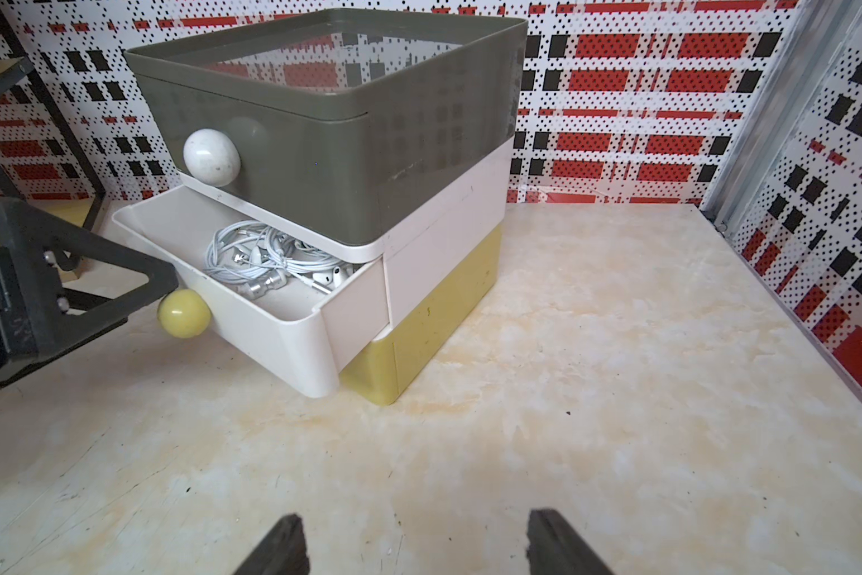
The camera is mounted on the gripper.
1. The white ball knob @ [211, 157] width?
around 28 mm
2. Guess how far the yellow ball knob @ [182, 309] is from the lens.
around 225 mm
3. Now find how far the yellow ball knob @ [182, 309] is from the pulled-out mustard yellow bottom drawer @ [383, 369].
around 134 mm
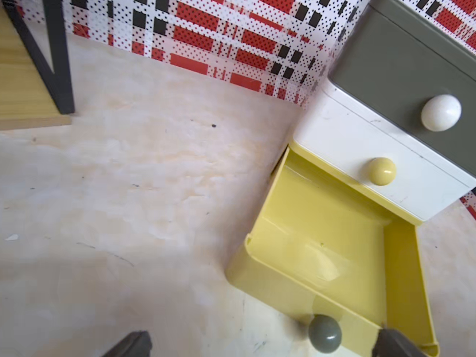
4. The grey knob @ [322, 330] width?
around 28 mm
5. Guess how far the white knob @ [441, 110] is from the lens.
around 209 mm
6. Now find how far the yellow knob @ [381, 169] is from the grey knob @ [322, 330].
around 160 mm
